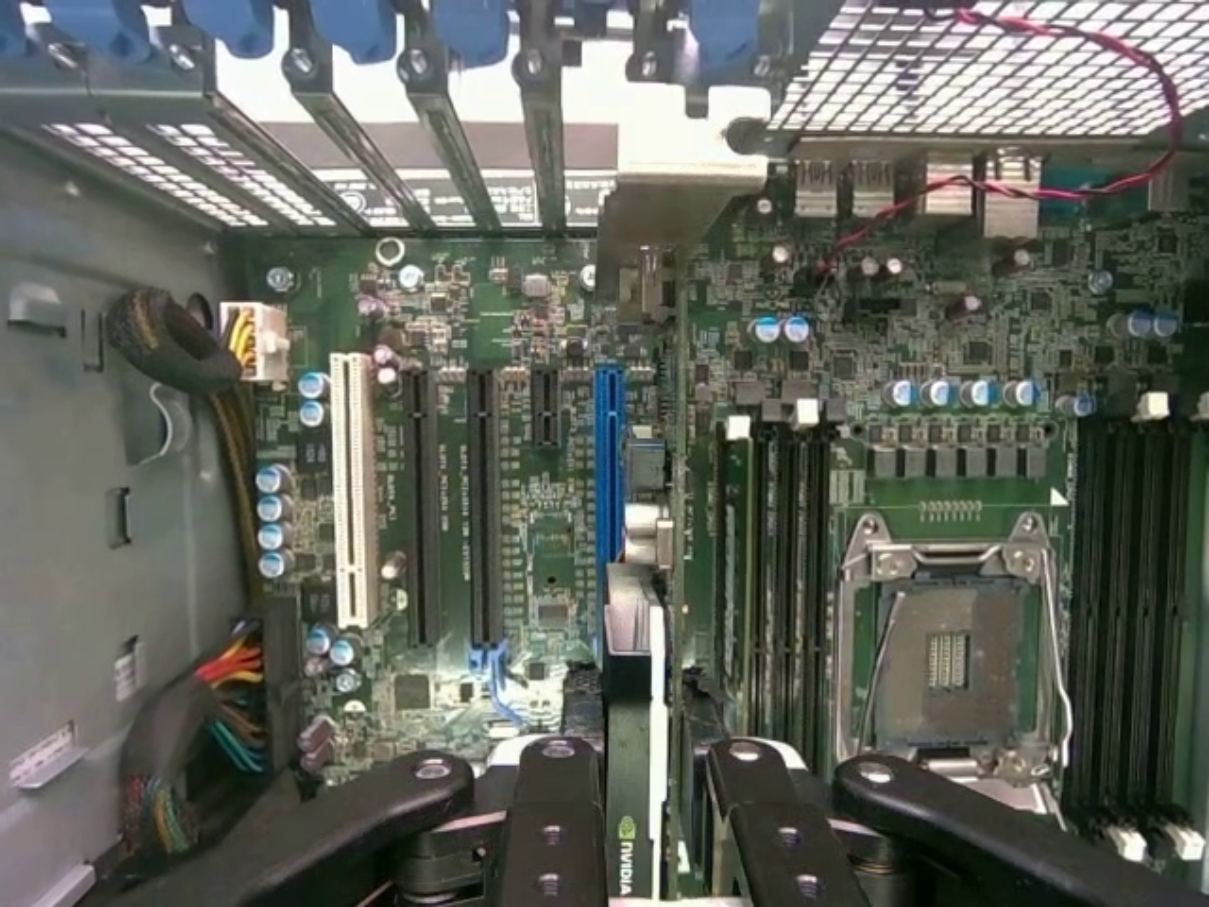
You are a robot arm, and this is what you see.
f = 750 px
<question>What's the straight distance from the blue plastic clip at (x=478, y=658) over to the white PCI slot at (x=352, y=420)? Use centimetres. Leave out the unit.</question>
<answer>8.4</answer>
